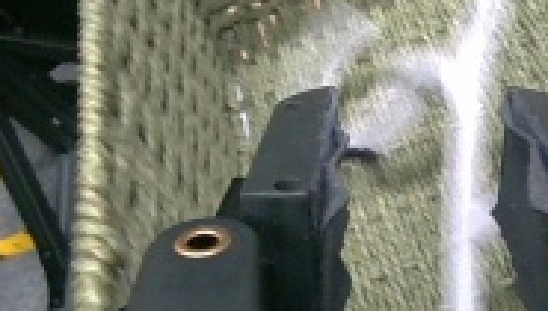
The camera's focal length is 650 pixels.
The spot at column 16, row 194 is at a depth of 120.3 centimeters.
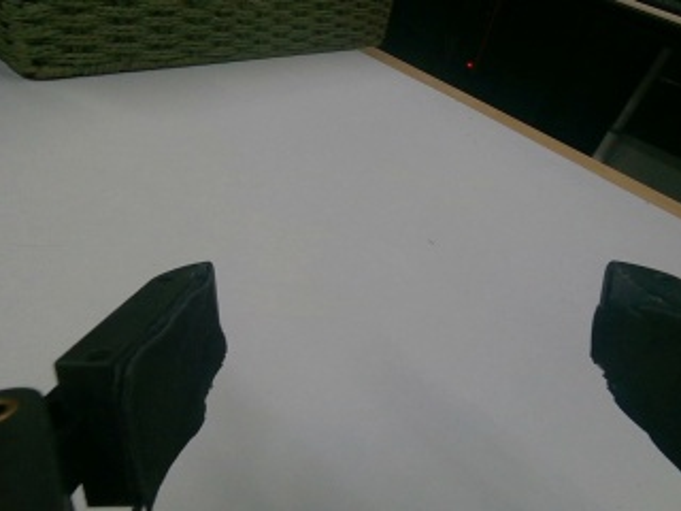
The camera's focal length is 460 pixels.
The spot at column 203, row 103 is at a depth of 33.4 centimeters.
